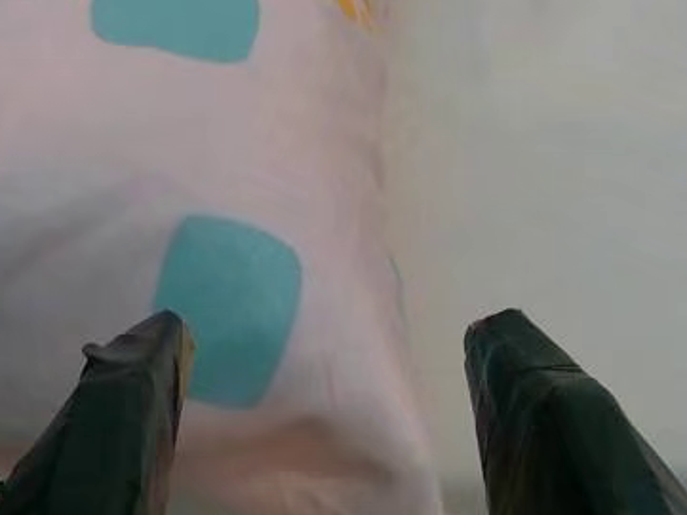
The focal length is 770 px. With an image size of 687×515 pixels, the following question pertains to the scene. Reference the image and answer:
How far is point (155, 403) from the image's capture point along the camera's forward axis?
8.2 centimetres

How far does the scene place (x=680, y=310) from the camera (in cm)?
31.2

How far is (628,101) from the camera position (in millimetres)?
400

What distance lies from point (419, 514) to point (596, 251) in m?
0.163

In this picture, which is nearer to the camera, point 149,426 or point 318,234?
point 149,426

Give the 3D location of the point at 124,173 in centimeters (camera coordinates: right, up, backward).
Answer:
(-5.8, 2.2, -19.7)

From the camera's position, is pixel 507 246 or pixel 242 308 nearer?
pixel 242 308

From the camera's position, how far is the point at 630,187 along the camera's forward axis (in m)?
0.357

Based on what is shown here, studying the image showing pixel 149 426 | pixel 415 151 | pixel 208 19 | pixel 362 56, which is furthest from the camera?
pixel 415 151

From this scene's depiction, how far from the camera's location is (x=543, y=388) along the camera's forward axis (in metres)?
0.085

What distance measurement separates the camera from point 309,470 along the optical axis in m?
0.217

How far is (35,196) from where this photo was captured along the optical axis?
18.8 cm

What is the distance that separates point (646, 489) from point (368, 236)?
0.171 m

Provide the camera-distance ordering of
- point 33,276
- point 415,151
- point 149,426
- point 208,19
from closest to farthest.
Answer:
point 149,426, point 33,276, point 208,19, point 415,151

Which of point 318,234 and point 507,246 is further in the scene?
point 507,246

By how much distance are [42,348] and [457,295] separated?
175 millimetres

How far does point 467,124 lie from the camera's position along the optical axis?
38.4 centimetres

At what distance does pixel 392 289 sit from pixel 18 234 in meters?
0.112

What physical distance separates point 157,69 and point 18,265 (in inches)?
2.87

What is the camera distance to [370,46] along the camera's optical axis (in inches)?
12.29

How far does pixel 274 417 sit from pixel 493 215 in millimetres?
177

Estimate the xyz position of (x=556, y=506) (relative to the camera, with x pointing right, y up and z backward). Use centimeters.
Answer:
(2.1, -2.4, -7.8)

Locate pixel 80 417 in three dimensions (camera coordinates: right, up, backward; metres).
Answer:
(-0.027, -0.016, -0.076)
